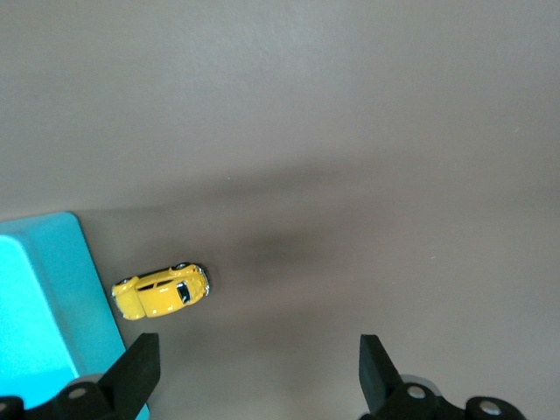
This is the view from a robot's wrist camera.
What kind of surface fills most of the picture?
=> A plain, smooth grey surface
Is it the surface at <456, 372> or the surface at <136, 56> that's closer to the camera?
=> The surface at <136, 56>.
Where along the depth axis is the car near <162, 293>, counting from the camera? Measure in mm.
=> 376 mm.
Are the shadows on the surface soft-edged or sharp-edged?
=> The shadows are mostly soft-edged and diffuse.
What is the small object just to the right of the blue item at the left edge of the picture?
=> It is a yellow toy car.
